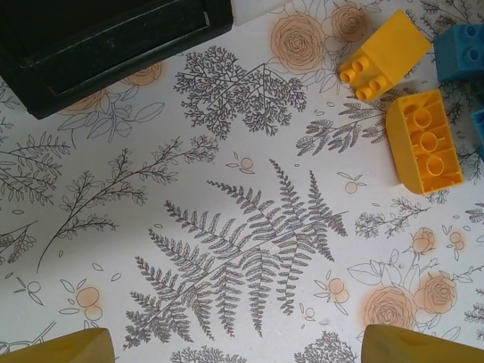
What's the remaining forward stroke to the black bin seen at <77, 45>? 11.5 cm.
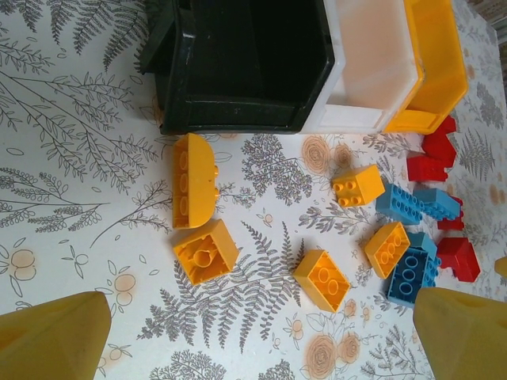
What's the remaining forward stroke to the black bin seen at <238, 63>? 22.3 cm.
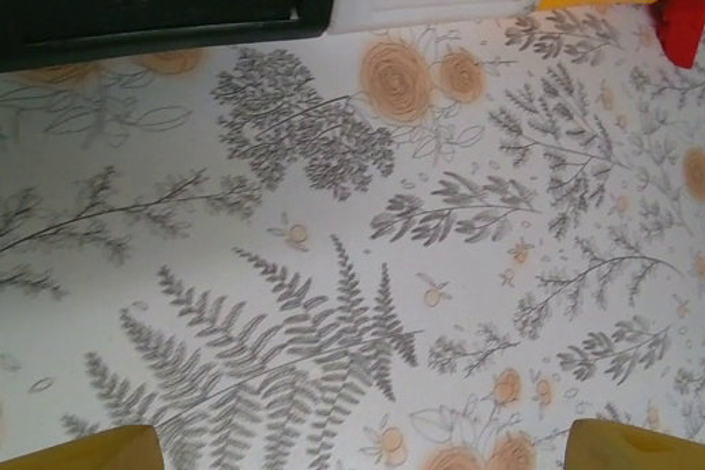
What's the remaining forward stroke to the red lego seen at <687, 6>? 31.7 cm.
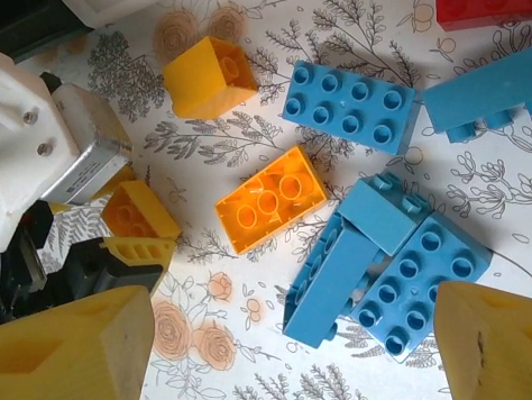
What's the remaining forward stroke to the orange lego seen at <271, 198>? 12.9 cm.
